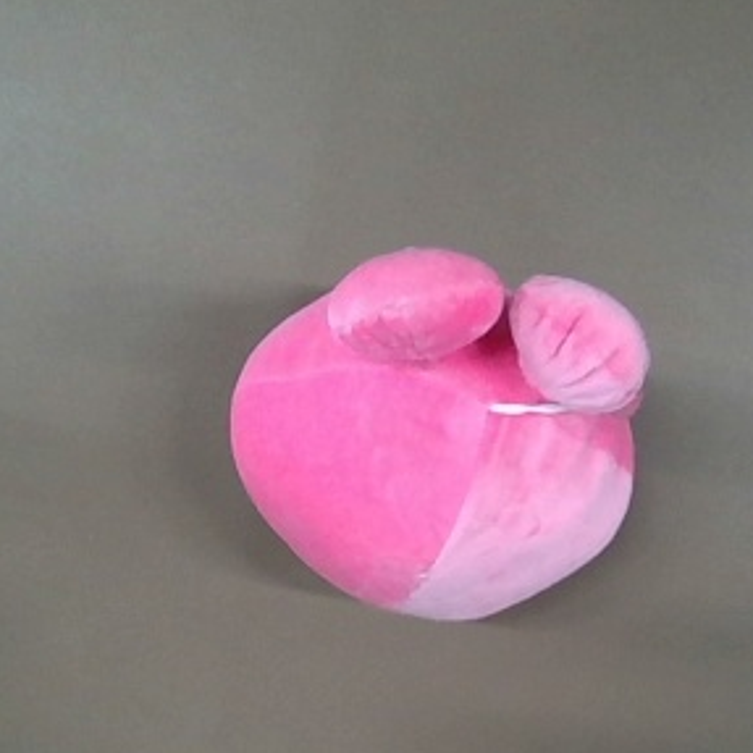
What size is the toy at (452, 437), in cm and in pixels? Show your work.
Actual size: about 17.8 cm
Opposite edges: (238, 387), (631, 480)
Size in the image = sqrt((631 - 238)^2 + (480 - 387)^2) = 404 px
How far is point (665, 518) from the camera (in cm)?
54.4
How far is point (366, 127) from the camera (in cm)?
50.9
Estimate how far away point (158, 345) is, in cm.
53.0
